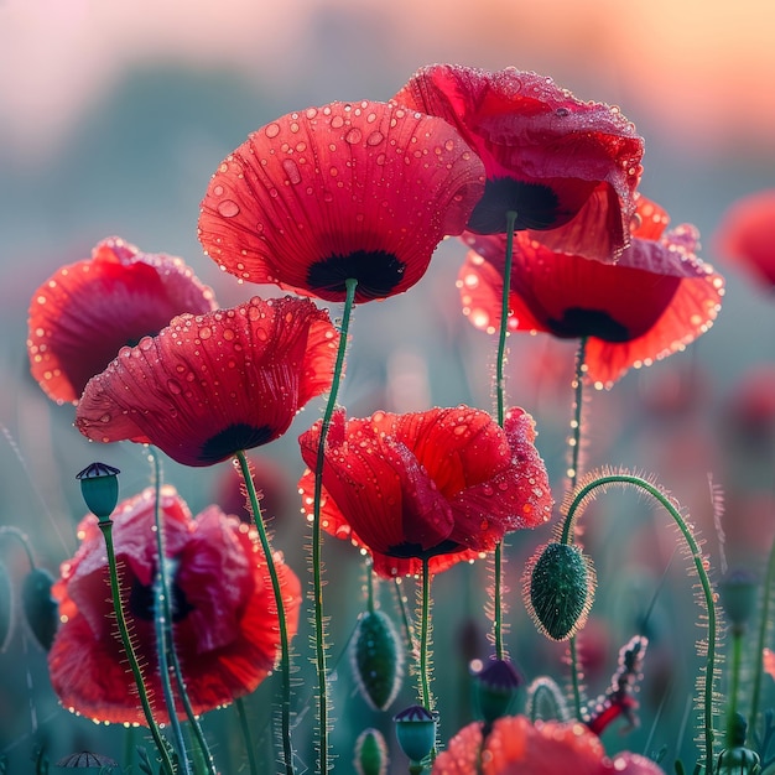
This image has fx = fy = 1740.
Give an estimate of the overall length of the black flower center near x=359, y=269. [inches]
Answer:
0.9 inches
How long is the red poppy flower near x=341, y=199 in actual size in inches?
Answer:
2.6 inches
Estimate depth: the black flower center near x=359, y=269. [inches]
Answer:
16.4 inches
Distance of the red poppy flower near x=341, y=199 from the lens in inches?
Answer:
15.9 inches
Please report the distance between the lens and the poppy seed pod near x=558, y=589. [inches]
Answer:
16.0 inches
